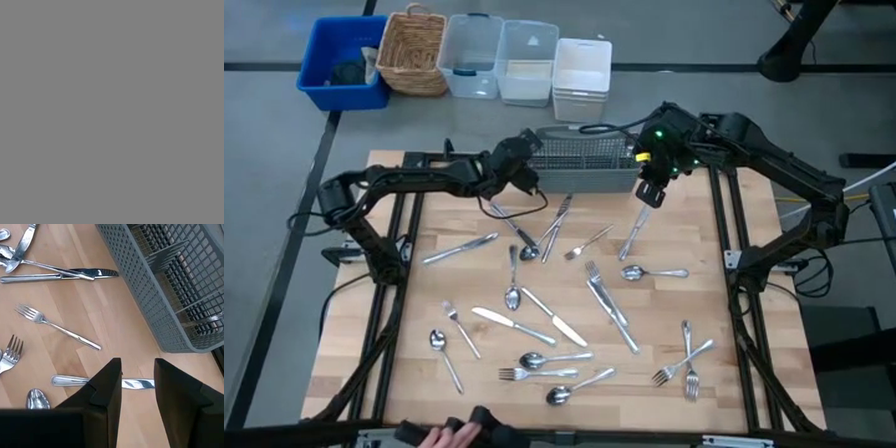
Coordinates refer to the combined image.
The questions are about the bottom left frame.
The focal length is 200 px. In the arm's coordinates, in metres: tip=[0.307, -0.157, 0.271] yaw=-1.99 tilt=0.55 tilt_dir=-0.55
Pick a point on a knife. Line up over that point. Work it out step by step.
Knife: at (135, 384)
Spot straight below the gripper: (112, 371)
Gap right in the image: about 0.044 m
Gap up in the image: about -0.022 m
Image right, in the arm's axes = (cos(yaw), sin(yaw)) = (cos(-1.99), sin(-1.99)) = (-0.407, -0.913)
Image up, in the arm's axes = (-sin(yaw), cos(yaw)) = (0.913, -0.407)
Move = gap right * image right + gap up * image up = 0.044 * (-0.407, -0.913) + (-0.022) * (0.913, -0.407) = (-0.038, -0.031) m
New position = tip + move = (0.307, -0.157) + (-0.038, -0.031) = (0.269, -0.188) m
Distance to move = sqrt((-0.038)^2 + (-0.031)^2) = 0.049 m
Lined up before moving (within 0.02 m)? 0.049 >= 0.02, so no
